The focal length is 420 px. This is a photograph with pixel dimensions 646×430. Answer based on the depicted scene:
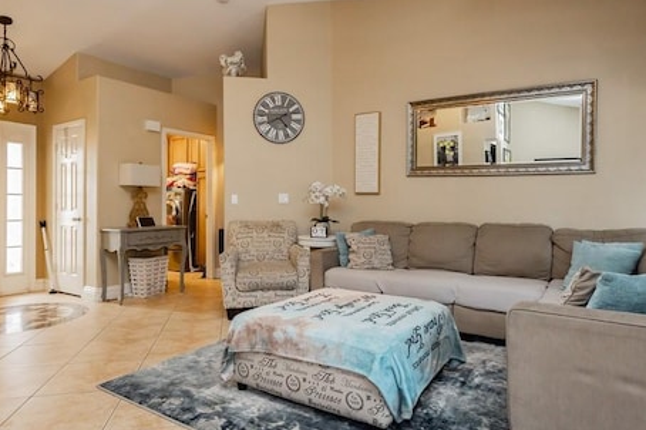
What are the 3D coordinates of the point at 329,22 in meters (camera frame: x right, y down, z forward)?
(0.07, -2.15, 4.71)

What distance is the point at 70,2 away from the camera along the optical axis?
4.19 meters

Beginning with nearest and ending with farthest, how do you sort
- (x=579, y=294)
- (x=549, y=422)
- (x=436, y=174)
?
(x=549, y=422) < (x=579, y=294) < (x=436, y=174)

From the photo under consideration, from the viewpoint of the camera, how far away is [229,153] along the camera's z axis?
4.64 metres

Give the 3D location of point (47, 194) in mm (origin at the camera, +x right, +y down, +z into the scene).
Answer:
(-3525, -265, 5396)

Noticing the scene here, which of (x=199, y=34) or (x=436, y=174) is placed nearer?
(x=436, y=174)

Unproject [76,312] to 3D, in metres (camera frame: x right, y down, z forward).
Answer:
(-2.50, 0.98, 4.27)

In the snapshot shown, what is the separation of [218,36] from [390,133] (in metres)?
2.50

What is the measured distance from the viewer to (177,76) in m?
6.19

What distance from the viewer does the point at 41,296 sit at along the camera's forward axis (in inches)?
198

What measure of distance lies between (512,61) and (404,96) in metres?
1.03

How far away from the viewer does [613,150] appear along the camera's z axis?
348 cm

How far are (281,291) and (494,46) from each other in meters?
3.00

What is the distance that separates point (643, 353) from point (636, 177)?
2438 millimetres

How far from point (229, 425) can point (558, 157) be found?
10.9 ft

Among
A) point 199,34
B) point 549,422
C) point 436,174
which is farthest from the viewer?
point 199,34

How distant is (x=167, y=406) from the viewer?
2.24 m

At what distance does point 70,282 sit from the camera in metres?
5.11

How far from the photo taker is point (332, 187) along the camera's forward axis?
4416mm

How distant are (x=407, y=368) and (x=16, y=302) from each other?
4.67m

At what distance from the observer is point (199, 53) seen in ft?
18.0

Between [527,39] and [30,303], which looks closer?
[527,39]
